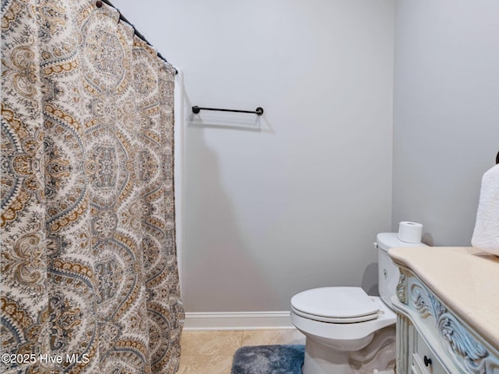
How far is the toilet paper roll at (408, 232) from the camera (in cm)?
124.4
